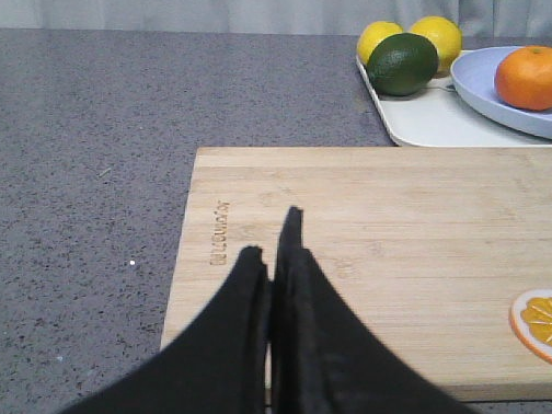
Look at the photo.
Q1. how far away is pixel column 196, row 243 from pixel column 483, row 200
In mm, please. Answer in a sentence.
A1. Measured point to point, pixel column 483, row 200 and pixel column 196, row 243 are 214 millimetres apart.

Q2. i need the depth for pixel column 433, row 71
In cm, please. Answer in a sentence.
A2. From the lens, pixel column 433, row 71 is about 57.3 centimetres away.

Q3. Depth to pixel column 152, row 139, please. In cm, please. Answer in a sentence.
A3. Seen from the camera, pixel column 152, row 139 lies at a depth of 50.4 centimetres.

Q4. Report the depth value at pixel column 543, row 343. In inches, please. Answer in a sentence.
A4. The depth of pixel column 543, row 343 is 11.4 inches.

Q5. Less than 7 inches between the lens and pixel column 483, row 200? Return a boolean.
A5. false

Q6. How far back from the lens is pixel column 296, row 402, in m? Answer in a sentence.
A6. In camera coordinates, pixel column 296, row 402 has a depth of 0.083 metres.

